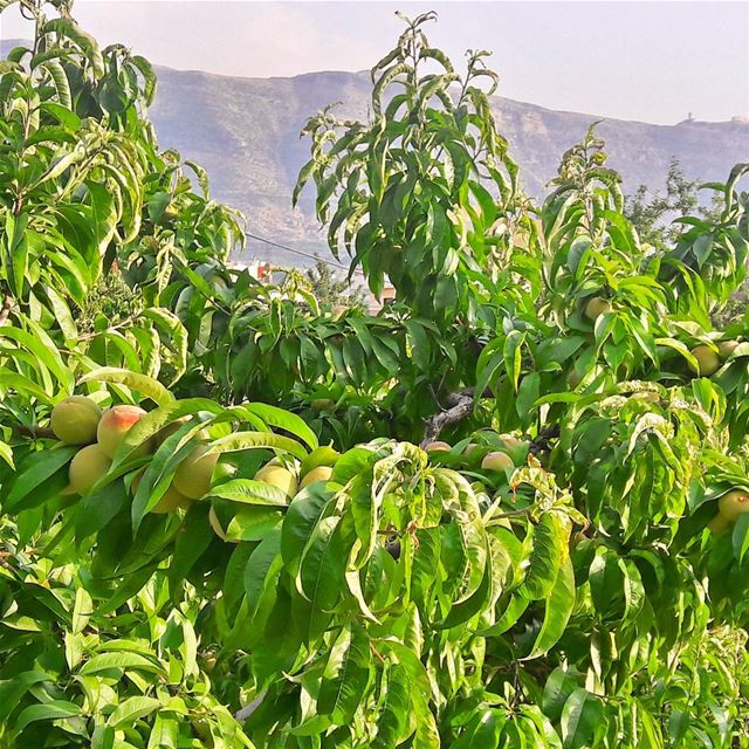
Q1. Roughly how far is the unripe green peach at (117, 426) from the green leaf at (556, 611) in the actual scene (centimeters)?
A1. approx 54.0 centimeters

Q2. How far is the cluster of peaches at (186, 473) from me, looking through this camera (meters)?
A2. Its depth is about 1.494 meters.

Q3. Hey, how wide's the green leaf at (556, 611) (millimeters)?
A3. Around 30 millimeters across.

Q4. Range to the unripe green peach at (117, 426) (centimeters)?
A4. Around 151.2 centimeters.

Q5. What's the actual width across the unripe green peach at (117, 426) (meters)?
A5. It's about 0.059 meters across.

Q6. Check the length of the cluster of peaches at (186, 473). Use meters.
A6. It comes to about 0.313 meters.

